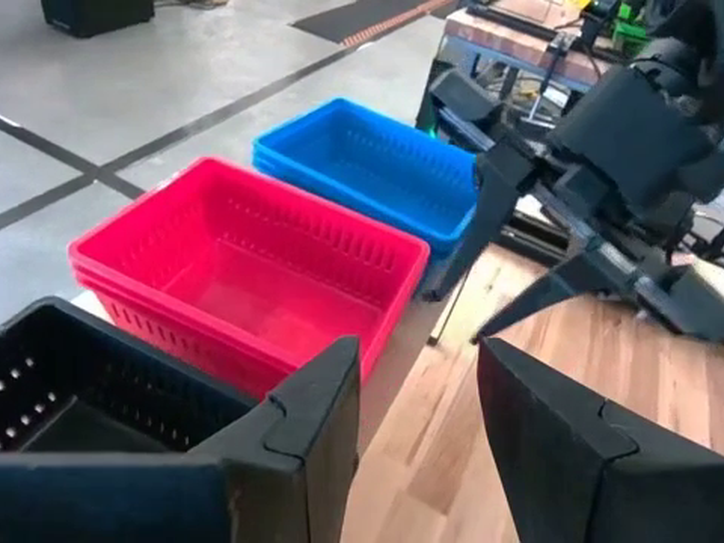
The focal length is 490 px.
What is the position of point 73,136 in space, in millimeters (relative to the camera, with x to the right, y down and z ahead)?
(-1187, -556, 2056)

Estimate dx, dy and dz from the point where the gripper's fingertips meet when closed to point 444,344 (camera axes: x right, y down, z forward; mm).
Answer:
(74, 59, 413)

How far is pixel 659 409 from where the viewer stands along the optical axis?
1.657 ft

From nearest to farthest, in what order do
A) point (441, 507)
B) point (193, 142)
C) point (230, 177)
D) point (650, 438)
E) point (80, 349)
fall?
point (650, 438) → point (80, 349) → point (230, 177) → point (441, 507) → point (193, 142)

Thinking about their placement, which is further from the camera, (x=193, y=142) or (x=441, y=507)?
(x=193, y=142)

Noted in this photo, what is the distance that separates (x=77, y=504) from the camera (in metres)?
0.034

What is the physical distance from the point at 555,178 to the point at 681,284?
7.9 cm

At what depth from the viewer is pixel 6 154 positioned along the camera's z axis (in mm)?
1905

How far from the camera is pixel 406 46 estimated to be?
353.4 cm

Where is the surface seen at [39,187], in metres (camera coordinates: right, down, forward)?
(-1.153, -0.300, 1.794)

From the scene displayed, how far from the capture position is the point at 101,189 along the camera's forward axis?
1842mm

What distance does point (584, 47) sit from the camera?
1.509 metres

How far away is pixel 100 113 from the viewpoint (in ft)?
7.260

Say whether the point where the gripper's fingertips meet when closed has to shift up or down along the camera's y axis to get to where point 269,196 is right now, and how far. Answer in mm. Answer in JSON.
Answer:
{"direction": "up", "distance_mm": 69}

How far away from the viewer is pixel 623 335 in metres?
0.579

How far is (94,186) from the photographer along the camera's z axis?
6.065 feet

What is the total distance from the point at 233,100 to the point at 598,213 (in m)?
2.532

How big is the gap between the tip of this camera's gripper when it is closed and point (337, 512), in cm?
4.1

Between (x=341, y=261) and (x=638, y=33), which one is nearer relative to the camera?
(x=341, y=261)

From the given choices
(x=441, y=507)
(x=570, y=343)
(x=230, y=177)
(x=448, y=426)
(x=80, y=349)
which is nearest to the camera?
(x=80, y=349)

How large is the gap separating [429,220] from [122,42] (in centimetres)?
302.3

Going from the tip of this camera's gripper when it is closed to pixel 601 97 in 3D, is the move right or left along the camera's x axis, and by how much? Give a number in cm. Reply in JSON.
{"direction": "right", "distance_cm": 9.7}

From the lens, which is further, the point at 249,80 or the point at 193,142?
the point at 249,80

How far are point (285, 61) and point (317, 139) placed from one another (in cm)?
285.9

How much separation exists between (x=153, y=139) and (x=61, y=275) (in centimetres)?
84.1

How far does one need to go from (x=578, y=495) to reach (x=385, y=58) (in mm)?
3537

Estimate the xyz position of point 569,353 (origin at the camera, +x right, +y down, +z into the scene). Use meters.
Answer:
(0.236, 0.093, 0.543)
